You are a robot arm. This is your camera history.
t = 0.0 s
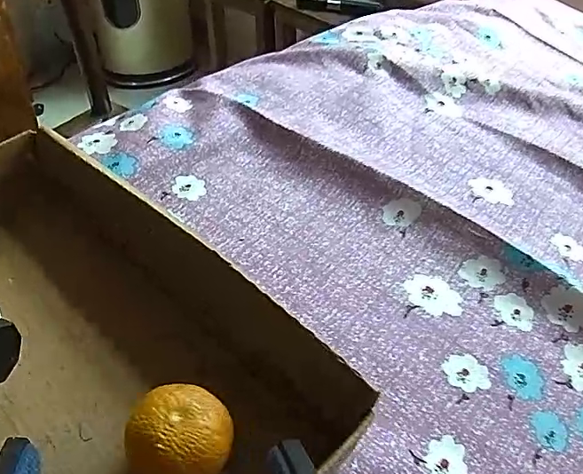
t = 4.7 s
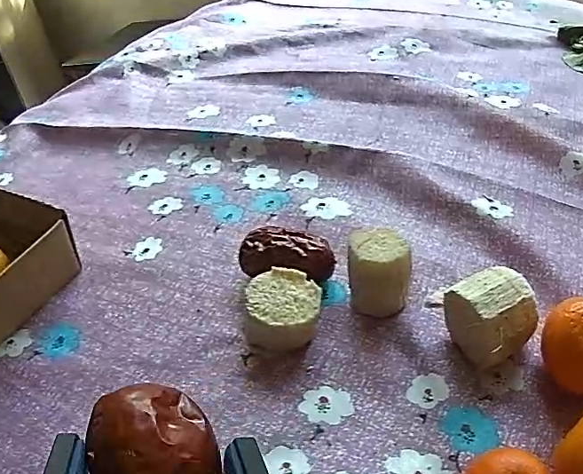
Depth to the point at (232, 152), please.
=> about 35.8 cm
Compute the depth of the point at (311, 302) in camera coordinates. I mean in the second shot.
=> about 22.4 cm
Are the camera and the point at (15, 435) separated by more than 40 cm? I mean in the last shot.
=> no
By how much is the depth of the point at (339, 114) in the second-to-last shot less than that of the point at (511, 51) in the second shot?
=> 12.9 cm
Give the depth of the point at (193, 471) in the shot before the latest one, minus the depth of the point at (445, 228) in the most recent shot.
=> -13.1 cm
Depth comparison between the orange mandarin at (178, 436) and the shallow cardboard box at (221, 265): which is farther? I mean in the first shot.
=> the shallow cardboard box
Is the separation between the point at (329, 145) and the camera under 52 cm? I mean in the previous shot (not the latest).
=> yes
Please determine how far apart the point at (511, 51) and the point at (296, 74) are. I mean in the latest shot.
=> about 20.9 cm
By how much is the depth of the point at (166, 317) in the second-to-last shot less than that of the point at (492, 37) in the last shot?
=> 27.5 cm
